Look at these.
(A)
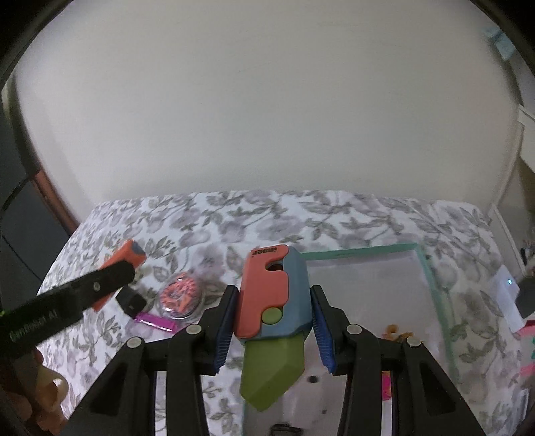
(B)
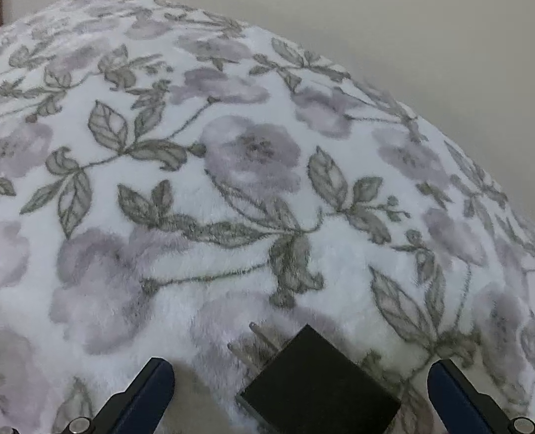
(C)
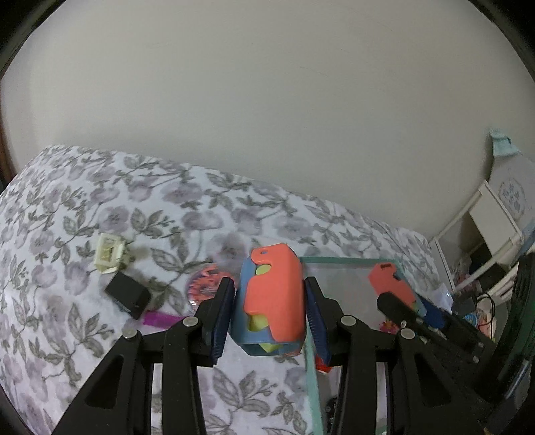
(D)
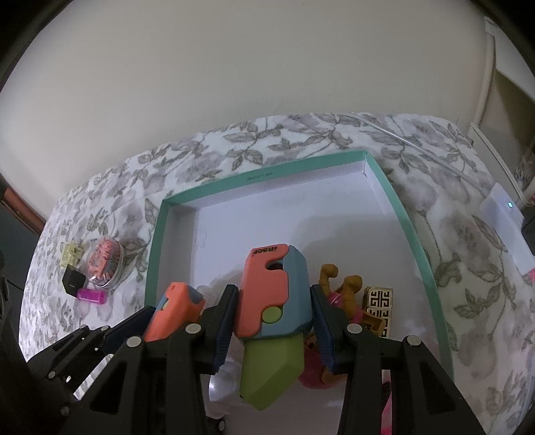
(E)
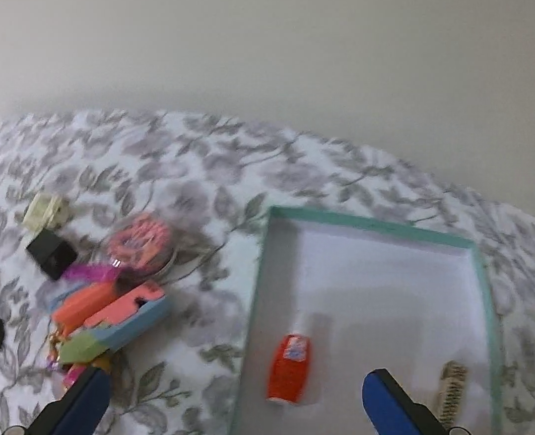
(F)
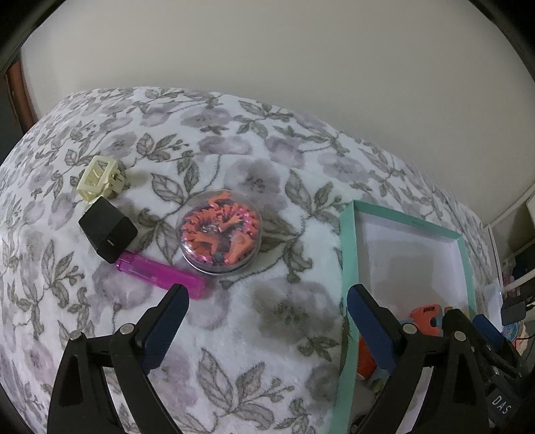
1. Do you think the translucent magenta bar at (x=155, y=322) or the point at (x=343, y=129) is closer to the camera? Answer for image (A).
the translucent magenta bar at (x=155, y=322)
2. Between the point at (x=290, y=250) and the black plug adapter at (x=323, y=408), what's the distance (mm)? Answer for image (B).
around 80 millimeters
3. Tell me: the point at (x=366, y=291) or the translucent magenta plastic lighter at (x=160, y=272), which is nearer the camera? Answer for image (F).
the point at (x=366, y=291)
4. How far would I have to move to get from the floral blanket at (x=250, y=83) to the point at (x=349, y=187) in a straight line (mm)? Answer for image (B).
around 120 millimeters
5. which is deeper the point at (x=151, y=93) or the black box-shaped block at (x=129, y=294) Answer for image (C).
the point at (x=151, y=93)
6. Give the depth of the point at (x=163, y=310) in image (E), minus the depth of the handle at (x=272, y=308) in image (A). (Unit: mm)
129 millimeters
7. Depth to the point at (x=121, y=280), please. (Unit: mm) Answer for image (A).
around 114 millimeters
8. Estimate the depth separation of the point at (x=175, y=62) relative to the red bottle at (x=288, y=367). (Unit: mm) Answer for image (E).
around 226 millimeters
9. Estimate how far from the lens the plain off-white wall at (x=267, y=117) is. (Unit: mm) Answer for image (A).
around 337 millimeters
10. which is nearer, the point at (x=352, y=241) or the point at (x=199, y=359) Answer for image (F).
the point at (x=199, y=359)
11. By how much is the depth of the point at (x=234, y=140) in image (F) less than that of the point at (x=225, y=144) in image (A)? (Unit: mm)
149 millimeters
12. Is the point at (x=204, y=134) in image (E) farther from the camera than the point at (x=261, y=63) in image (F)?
yes
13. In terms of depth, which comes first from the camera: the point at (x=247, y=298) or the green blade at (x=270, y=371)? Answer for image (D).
the green blade at (x=270, y=371)
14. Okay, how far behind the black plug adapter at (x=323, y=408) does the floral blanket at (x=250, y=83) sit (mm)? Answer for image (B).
around 144 millimeters
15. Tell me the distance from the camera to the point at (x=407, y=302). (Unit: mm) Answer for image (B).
around 152 millimeters
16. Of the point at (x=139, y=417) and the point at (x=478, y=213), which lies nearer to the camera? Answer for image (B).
the point at (x=139, y=417)
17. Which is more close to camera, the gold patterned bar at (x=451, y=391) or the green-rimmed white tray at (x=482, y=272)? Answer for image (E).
the gold patterned bar
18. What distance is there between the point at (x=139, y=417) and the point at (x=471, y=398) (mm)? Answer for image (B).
around 104 millimeters
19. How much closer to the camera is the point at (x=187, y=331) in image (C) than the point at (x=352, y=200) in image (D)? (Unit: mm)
117 millimeters
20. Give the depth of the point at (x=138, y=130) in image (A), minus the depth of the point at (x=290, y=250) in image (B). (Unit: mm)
251 millimeters
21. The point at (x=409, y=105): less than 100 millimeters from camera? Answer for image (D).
no
